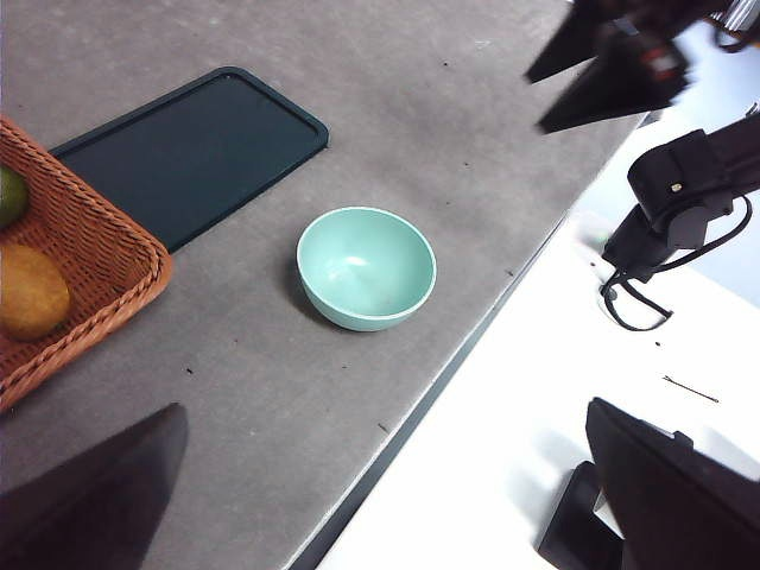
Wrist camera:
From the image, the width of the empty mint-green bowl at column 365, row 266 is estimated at 123 mm.
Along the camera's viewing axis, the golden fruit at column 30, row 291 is 376 mm out.
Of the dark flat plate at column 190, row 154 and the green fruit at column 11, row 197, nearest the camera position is the green fruit.
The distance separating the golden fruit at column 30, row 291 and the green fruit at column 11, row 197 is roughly 100 mm.
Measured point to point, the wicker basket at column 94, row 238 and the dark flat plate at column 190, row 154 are 159 mm apart.
